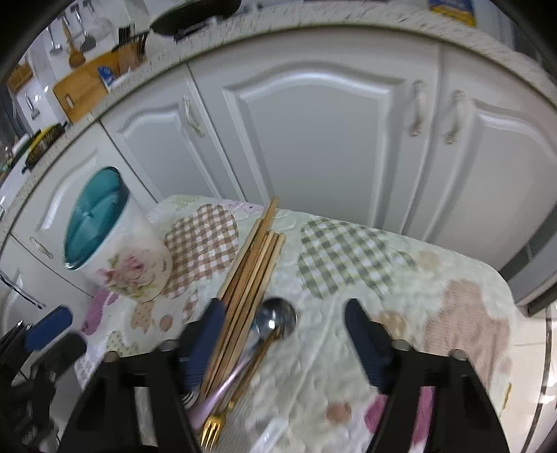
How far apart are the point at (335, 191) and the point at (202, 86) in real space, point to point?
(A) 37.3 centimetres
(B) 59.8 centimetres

A

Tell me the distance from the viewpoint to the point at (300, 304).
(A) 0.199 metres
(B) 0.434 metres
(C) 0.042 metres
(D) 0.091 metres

A

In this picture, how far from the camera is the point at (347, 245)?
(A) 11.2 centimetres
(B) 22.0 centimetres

B

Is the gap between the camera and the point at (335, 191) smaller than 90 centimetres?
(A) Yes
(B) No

A

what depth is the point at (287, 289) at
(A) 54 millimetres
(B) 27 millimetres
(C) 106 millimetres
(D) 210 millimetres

D

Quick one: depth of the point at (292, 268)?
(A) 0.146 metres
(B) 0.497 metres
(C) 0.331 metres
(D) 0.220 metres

D

